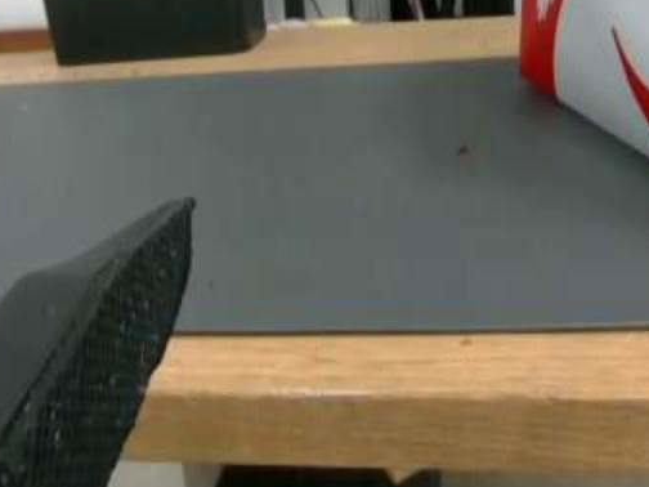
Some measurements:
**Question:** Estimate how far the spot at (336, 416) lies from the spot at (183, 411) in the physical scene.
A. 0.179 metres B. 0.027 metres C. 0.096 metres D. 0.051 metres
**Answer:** D.

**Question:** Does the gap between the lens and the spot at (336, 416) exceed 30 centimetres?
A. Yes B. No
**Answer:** B.

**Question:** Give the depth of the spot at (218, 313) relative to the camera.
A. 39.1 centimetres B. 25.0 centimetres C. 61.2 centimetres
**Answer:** B.

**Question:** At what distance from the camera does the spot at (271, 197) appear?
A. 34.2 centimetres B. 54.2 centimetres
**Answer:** A.

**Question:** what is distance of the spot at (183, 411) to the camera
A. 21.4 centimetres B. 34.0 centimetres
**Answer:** A.

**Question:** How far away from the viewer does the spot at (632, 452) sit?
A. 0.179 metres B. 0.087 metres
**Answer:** A.

